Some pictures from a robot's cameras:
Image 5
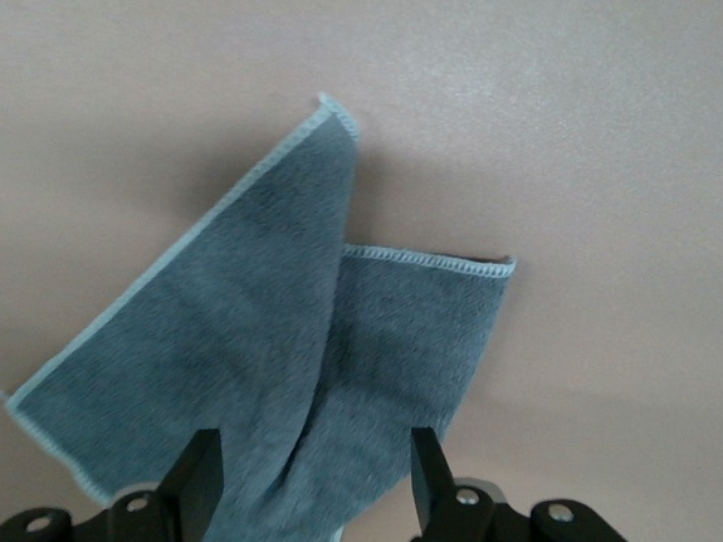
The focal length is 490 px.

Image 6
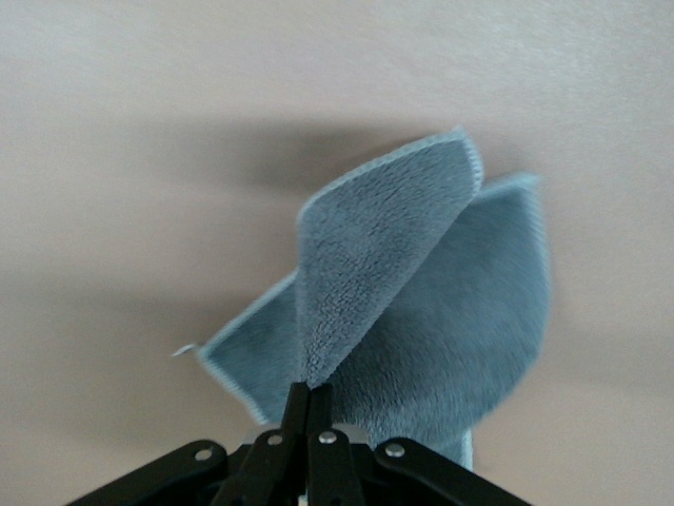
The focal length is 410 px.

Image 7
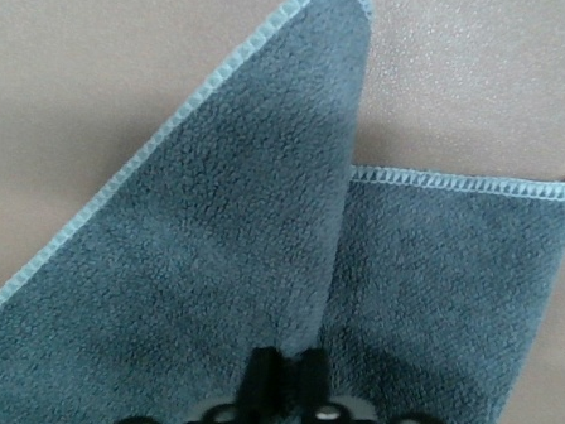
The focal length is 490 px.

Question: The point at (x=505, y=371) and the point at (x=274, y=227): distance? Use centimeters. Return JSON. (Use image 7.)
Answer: {"value_cm": 9.1}

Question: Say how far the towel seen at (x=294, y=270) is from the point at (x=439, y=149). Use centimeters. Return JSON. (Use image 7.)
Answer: {"value_cm": 6.2}

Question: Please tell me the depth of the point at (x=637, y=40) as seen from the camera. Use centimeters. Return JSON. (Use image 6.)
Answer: {"value_cm": 16.6}

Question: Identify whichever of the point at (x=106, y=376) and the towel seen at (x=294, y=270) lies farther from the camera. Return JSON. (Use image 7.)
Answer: {"value": "point at (x=106, y=376)"}

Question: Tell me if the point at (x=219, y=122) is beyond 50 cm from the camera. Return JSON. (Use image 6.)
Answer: {"value": false}

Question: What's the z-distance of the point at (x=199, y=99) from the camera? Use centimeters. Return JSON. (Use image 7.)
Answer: {"value_cm": 15.4}

